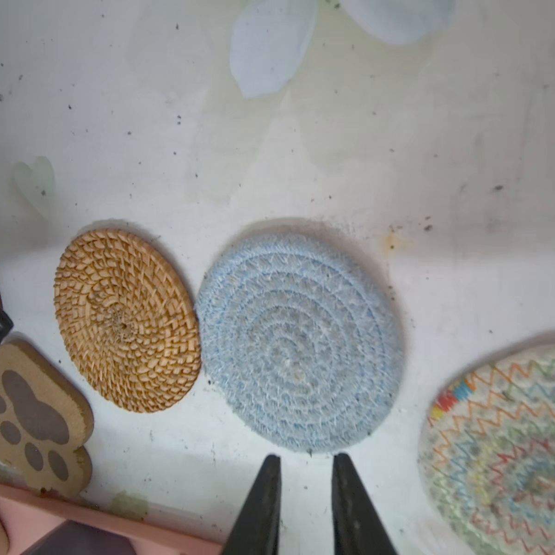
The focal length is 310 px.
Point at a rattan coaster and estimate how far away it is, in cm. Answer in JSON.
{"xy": [125, 313], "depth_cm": 18.2}
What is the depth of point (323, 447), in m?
0.159
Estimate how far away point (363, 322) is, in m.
0.137
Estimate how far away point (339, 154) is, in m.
0.130
